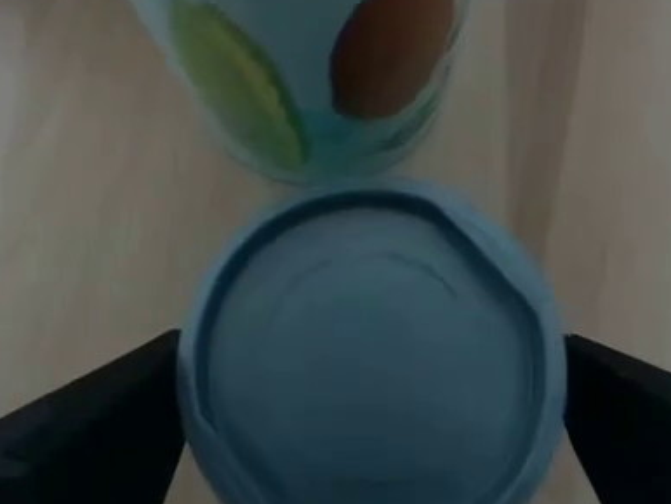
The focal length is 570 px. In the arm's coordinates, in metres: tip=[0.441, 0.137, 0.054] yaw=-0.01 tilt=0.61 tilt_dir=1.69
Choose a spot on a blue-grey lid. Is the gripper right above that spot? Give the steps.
Blue-grey lid: pixel (367, 367)
Going straight down, the gripper lands at: (387, 364)
Gap right in the picture: about -0.003 m
Gap up in the picture: about -0.002 m
Picture right, in the arm's axes = (cos(yaw), sin(yaw)) = (cos(-0.01), sin(-0.01)) = (1.000, -0.010)
Picture up, in the arm's axes = (-sin(yaw), cos(yaw)) = (0.010, 1.000)
Move = gap right * picture right + gap up * picture up = -0.003 * (1.000, -0.010) + (-0.002) * (0.010, 1.000) = (-0.003, -0.002) m
Target = tip + move = (0.441, 0.137) + (-0.003, -0.002) = (0.438, 0.135) m
Length of the move = sqrt((-0.003)^2 + (-0.002)^2) = 0.004 m
Lined up (within 0.02 m)? 0.004 < 0.02, so yes
